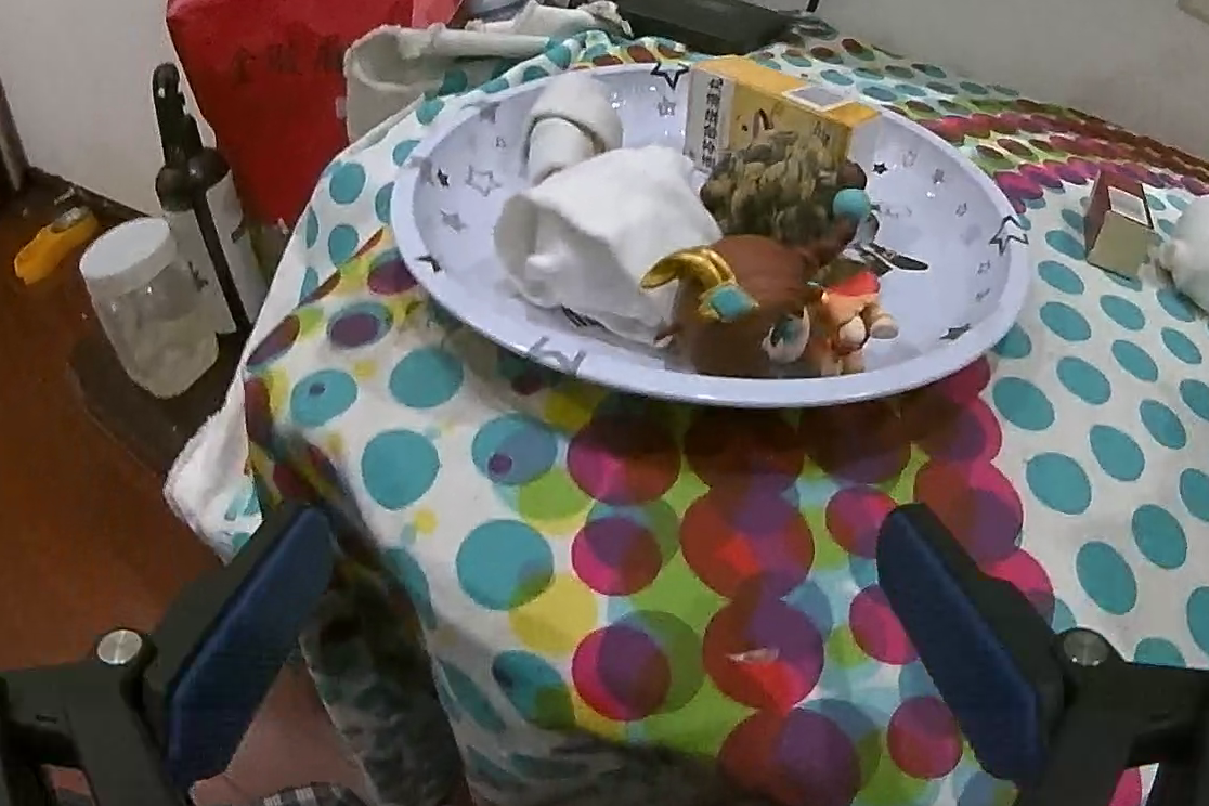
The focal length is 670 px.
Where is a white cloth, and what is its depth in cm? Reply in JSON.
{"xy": [580, 239], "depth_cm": 19.9}
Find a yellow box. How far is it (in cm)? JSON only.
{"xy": [742, 98], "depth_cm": 27.2}
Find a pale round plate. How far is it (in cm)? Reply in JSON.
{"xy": [947, 216], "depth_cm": 27.2}
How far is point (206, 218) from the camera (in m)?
0.38
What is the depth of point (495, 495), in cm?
17.0
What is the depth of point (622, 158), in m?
0.22
